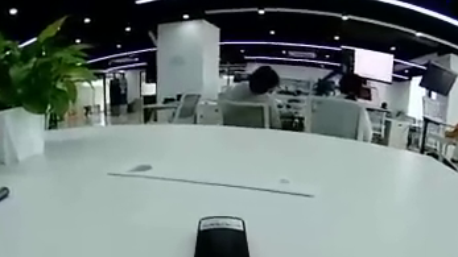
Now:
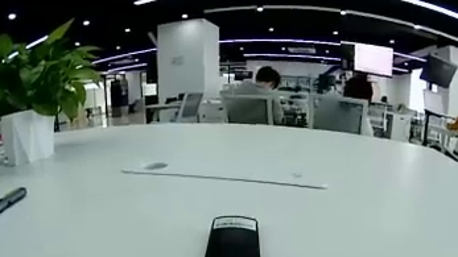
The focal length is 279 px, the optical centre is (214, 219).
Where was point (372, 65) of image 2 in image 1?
[372, 71]
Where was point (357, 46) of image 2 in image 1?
[357, 52]
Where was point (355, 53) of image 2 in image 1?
[355, 58]
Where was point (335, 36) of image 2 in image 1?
[336, 41]
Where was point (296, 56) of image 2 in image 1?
[296, 59]
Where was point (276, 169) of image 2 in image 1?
[264, 174]
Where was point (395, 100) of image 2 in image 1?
[394, 107]
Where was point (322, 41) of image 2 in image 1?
[323, 46]
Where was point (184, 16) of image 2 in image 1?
[185, 16]
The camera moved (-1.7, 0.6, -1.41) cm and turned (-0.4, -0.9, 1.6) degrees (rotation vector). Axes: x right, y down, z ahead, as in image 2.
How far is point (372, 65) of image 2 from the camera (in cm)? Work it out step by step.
Match in image 1: (372, 71)
Lens distortion: too large to triangulate
Depth by eye ~ 240.9 cm
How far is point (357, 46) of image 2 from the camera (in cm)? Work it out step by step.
Match in image 1: (357, 52)
Lens distortion: too large to triangulate
Depth by eye ~ 239.7 cm
